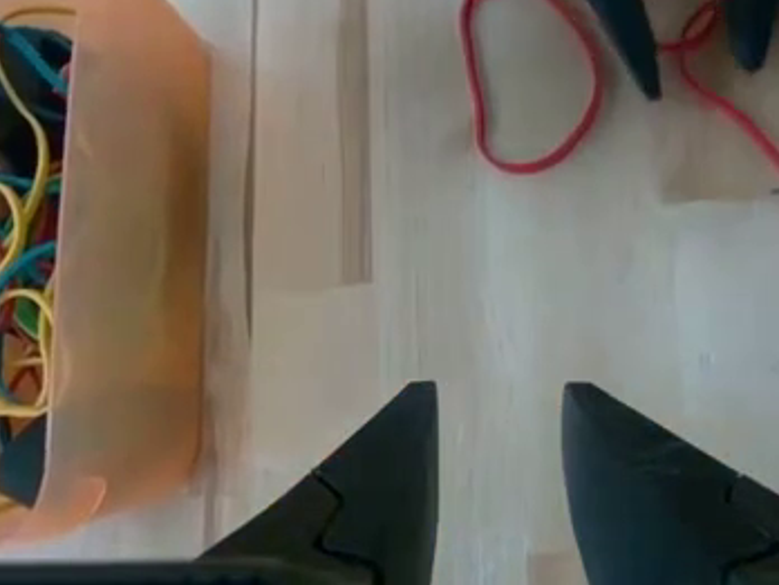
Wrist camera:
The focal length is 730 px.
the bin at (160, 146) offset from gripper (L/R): Left 9.9 cm
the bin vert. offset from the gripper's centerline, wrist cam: Up 1.9 cm
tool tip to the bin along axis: 13.5 cm
